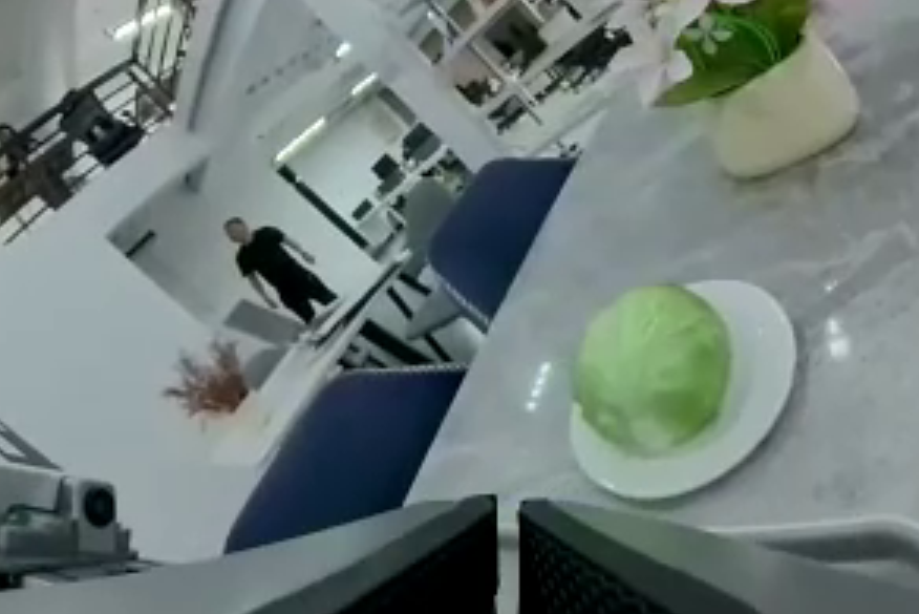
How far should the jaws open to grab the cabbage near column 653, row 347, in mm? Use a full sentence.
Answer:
To grasp the cabbage near column 653, row 347, the gripper must open about 84 mm.
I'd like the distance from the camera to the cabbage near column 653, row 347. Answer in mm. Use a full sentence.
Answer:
In camera coordinates, the cabbage near column 653, row 347 has a depth of 237 mm.
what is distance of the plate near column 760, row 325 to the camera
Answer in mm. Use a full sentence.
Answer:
Relative to the camera, the plate near column 760, row 325 sits at a depth of 262 mm.
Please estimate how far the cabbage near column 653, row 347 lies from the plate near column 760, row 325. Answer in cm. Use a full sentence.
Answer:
distance from the cabbage near column 653, row 347 to the plate near column 760, row 325 is roughly 8.0 cm
